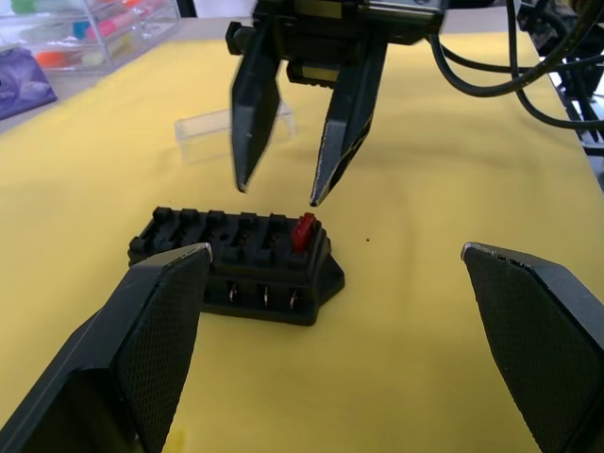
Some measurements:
Which is at a greater distance from the camera, the spot at column 165, row 361 or the spot at column 239, row 184? the spot at column 239, row 184
What's the z-distance of the spot at column 318, row 180 from the camera? I need it in centimetres. approx. 14.3 centimeters
Please report the distance between the lens and the spot at column 139, row 247. I need it in centimetres. approx. 17.4 centimeters
What depth does the camera see the spot at column 590, row 196 at? I need it in centimetres. approx. 21.5 centimeters
Can you tell how far the spot at column 360, row 60 is from the camera? I need it in centimetres. approx. 15.4 centimeters
